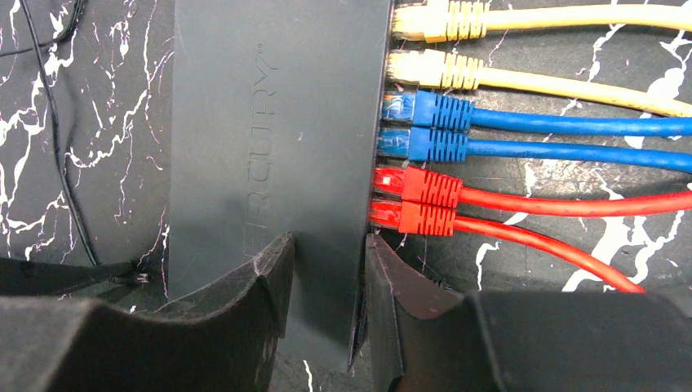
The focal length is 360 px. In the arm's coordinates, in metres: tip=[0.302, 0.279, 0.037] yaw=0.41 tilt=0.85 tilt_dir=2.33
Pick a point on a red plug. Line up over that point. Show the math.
Red plug: at (414, 218)
Going straight down, the gripper lands at: (328, 241)
Error right in the picture ≈ 0.037 m
Error up in the picture ≈ 0.011 m
Picture right, in the arm's axes = (cos(yaw), sin(yaw)) = (cos(0.41), sin(0.41)) = (0.917, 0.399)
Picture up, in the arm's axes = (-sin(yaw), cos(yaw)) = (-0.399, 0.917)
Move = error right × picture right + error up × picture up = 0.037 × (0.917, 0.399) + 0.011 × (-0.399, 0.917) = (0.030, 0.025) m
New position = tip + move = (0.302, 0.279) + (0.030, 0.025) = (0.332, 0.304) m
Length of the move = √(0.030² + 0.025²) = 0.039 m
Lined up already (within 0.02 m)? 0.039 ≥ 0.02, so no
